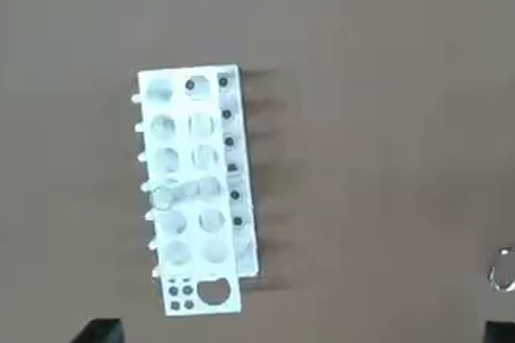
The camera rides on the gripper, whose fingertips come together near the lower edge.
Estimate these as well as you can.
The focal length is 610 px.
what sideways move puts the gripper in line with the white test tube rack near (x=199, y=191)?
12.3 cm to the left

if the hand moves 17 cm straight ahead, does it still fall short of the white test tube rack
Yes

